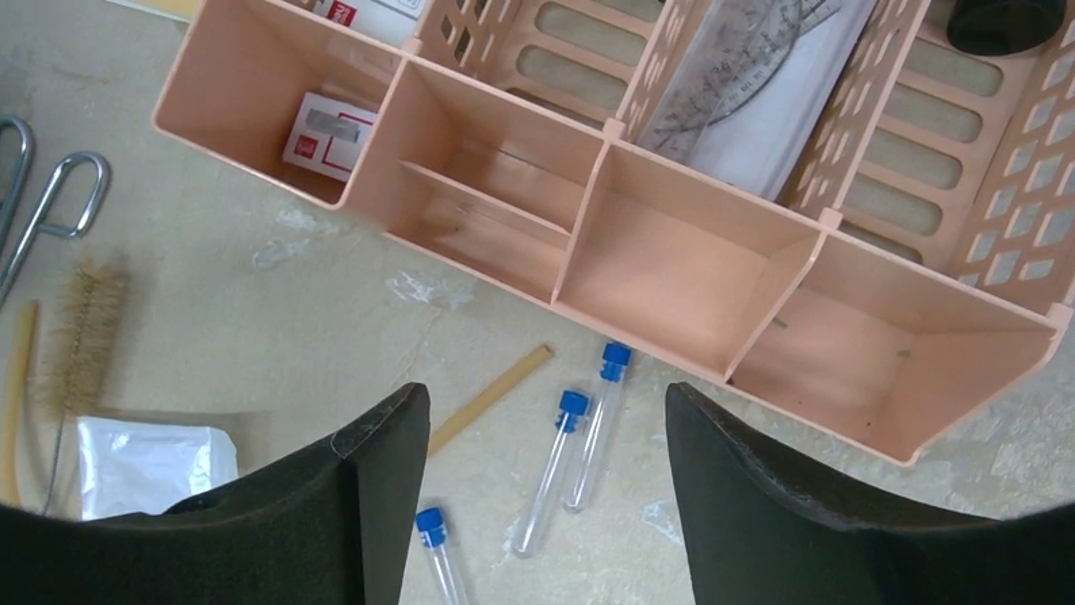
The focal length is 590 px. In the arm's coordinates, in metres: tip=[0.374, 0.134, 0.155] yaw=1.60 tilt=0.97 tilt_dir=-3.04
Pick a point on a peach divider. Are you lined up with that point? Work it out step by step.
Peach divider: at (672, 230)
Going straight down, the gripper lands at: (577, 386)
Error right in the image ≈ 0.044 m
Error up in the image ≈ 0.069 m
Image right, in the arm's axes = (cos(yaw), sin(yaw)) = (cos(1.60), sin(1.60)) = (-0.029, 1.000)
Image up, in the arm's axes = (-sin(yaw), cos(yaw)) = (-1.000, -0.029)
Move = error right × image right + error up × image up = 0.044 × (-0.029, 1.000) + 0.069 × (-1.000, -0.029) = (-0.070, 0.042) m
New position = tip + move = (0.374, 0.134) + (-0.070, 0.042) = (0.304, 0.176) m
Distance to move = √((-0.070)² + 0.042²) = 0.082 m
Lined up (within 0.02 m)? 0.082 ≥ 0.02, so no
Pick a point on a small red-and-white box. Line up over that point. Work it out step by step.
Small red-and-white box: at (326, 136)
Going straight down, the gripper lands at: (577, 386)
Error right in the image ≈ -0.121 m
Error up in the image ≈ 0.122 m
Image right, in the arm's axes = (cos(yaw), sin(yaw)) = (cos(1.60), sin(1.60)) = (-0.029, 1.000)
Image up, in the arm's axes = (-sin(yaw), cos(yaw)) = (-1.000, -0.029)
Move = error right × image right + error up × image up = -0.121 × (-0.029, 1.000) + 0.122 × (-1.000, -0.029) = (-0.118, -0.125) m
New position = tip + move = (0.374, 0.134) + (-0.118, -0.125) = (0.256, 0.009) m
Distance to move = √((-0.118)² + (-0.125)²) = 0.172 m
Lined up before moving (within 0.02 m)? 0.172 ≥ 0.02, so no
